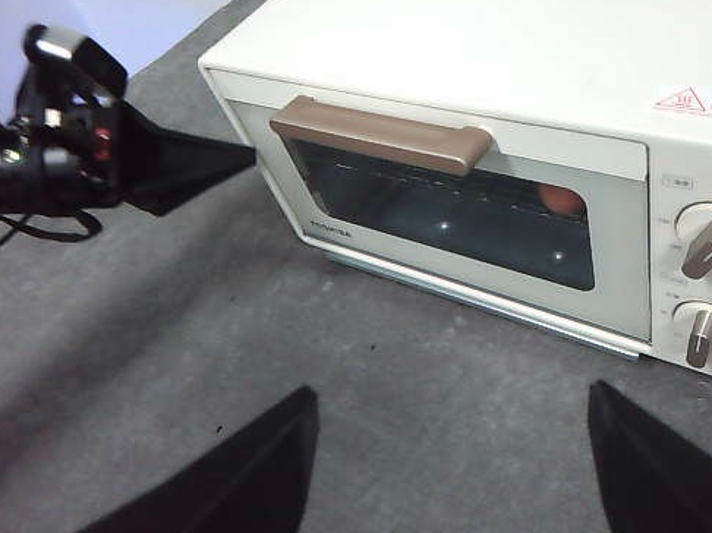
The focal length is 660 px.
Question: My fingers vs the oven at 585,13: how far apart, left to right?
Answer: 7cm right

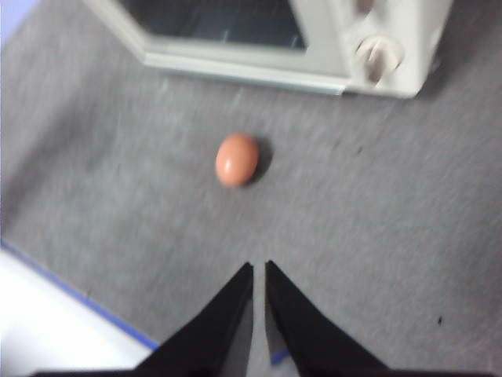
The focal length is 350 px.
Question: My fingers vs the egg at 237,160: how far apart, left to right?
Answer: 2cm left

